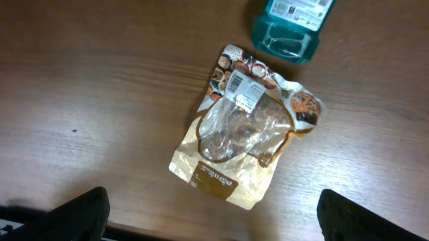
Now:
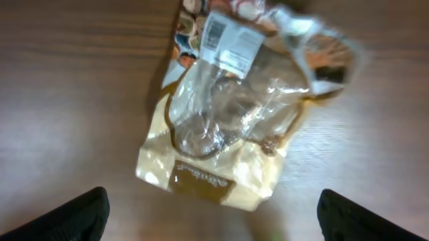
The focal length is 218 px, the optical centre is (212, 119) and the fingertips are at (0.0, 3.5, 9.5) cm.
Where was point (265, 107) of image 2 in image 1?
[262, 133]
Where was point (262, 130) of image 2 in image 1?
[259, 148]
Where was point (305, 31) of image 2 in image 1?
[293, 88]
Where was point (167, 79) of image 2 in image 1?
[201, 107]
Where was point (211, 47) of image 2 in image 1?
[232, 91]
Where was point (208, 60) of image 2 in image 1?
[229, 98]
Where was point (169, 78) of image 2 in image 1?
[203, 106]
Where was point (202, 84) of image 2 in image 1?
[223, 113]
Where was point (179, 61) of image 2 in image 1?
[210, 96]
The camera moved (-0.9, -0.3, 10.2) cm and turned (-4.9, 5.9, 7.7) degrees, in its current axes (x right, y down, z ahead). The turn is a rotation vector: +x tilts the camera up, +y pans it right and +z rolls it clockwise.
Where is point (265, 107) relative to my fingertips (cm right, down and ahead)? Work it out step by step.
In image 1: (262, 133)
Lens distortion: small
Without the rotation = (262, 133) rotated by (4.9, -5.9, -7.7) degrees = (239, 109)
Parallax in x = 239 - 265 = -26 px
Pixels from centre = 239 - 212 = 27 px
Depth = (focal length * move right - pixels from centre * move ahead) / parallax = (218 * (-0.9) - 27 * 10.2) / (-26) = (-196.2 - 275.4) / (-26) = -471.6 / (-26) = 18.1 cm
Right of the camera = (x - centre x) * depth / focal length = (265 - 212) * 18.1 / 218 = 4.4 cm
Down from the camera = (y - centre y) * depth / focal length = (107 - 119) * 18.1 / 218 = -1.0 cm
Offset = (right, down, depth) - fingertips = (4.4, -1.0, 18.1) - (0.0, 3.5, 9.5) = (4.4, -4.5, 8.6) cm
Between the fingers? no
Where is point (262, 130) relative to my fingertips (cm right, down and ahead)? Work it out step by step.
In image 1: (259, 148)
Lens distortion: small
Without the rotation = (259, 148) rotated by (4.9, -5.9, -7.7) degrees = (238, 124)
Parallax in x = 238 - 262 = -24 px
Pixels from centre = 238 - 212 = 26 px
Depth = (focal length * move right - pixels from centre * move ahead) / parallax = (218 * (-0.9) - 26 * 10.2) / (-24) = (-196.2 - 265.2) / (-24) = -461.4 / (-24) = 19.2 cm
Right of the camera = (x - centre x) * depth / focal length = (262 - 212) * 19.2 / 218 = 4.4 cm
Down from the camera = (y - centre y) * depth / focal length = (130 - 119) * 19.2 / 218 = 1.0 cm
Offset = (right, down, depth) - fingertips = (4.4, 1.0, 19.2) - (0.0, 3.5, 9.5) = (4.4, -2.5, 9.7) cm
Between the fingers? no
